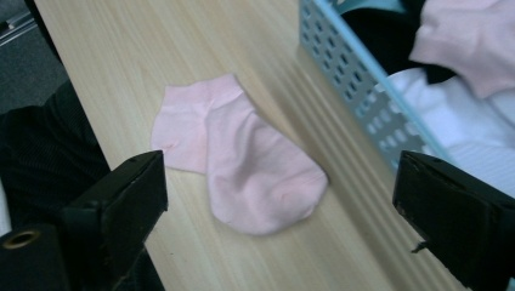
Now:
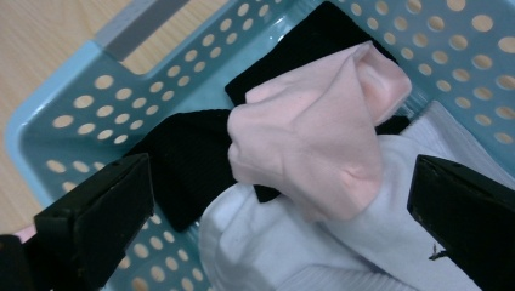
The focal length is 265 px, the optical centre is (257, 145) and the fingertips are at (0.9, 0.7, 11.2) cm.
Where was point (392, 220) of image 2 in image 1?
out of view
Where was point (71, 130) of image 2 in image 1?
out of view
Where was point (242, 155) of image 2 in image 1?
[438, 29]
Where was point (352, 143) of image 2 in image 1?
out of view
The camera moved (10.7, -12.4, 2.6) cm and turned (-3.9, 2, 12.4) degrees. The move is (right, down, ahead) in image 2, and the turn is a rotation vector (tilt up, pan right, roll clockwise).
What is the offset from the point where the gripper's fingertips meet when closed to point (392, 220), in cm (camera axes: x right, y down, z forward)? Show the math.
In image 1: out of view, so can't triangulate
Depth ≈ 14.6 cm
Right of the camera ≈ 7.6 cm
Down from the camera ≈ 4.2 cm
From the fingertips = (right, down, depth) − fingertips = (7.6, 4.2, 14.6) − (0.9, 0.7, 11.2) = (6.7, 3.5, 3.4) cm
Between the fingers? no
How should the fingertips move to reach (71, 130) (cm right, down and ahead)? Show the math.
In image 1: out of view, so can't triangulate
Depth ≈ 14.6 cm
Right of the camera ≈ -10.4 cm
Down from the camera ≈ -0.8 cm
From the fingertips = (right, down, depth) − fingertips = (-10.4, -0.8, 14.6) − (0.9, 0.7, 11.2) = (-11.3, -1.5, 3.4) cm
Between the fingers? no
